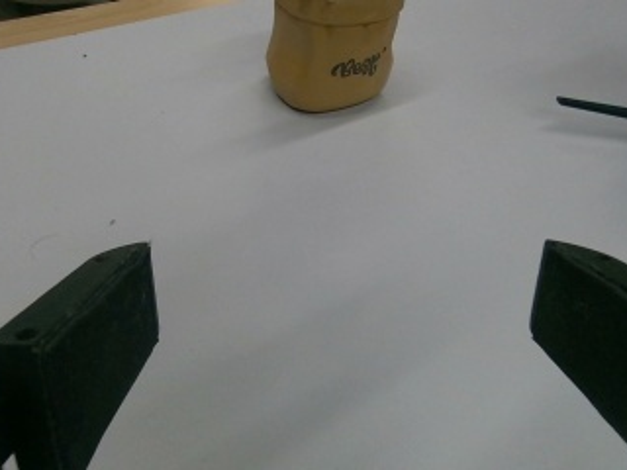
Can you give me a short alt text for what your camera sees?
A robot gripper's open dark jaws hover over a pale surface with a tan object bearing dark lettering near the top.
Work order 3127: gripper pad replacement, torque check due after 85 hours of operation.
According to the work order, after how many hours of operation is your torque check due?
85 hours
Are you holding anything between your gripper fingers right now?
No, nothing.
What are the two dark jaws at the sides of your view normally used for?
Gripping and picking up objects.
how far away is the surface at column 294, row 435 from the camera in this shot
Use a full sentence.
The distance between the camera and the surface at column 294, row 435 comes out to 0.16m.
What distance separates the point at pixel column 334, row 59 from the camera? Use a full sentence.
The distance between the lens and the point at pixel column 334, row 59 is 0.25m.
